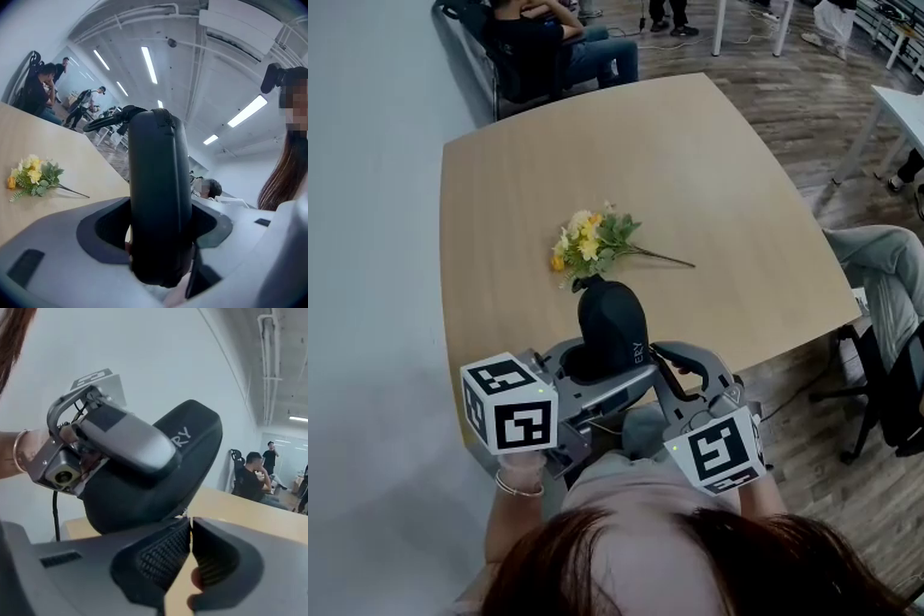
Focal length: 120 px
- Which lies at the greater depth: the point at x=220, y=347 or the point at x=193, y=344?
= point at x=220, y=347
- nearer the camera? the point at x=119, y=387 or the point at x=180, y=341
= point at x=119, y=387
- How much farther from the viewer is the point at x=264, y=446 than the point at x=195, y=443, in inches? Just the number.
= 119.6
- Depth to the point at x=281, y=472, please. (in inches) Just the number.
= 106.8
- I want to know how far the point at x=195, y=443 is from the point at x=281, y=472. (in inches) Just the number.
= 193.4
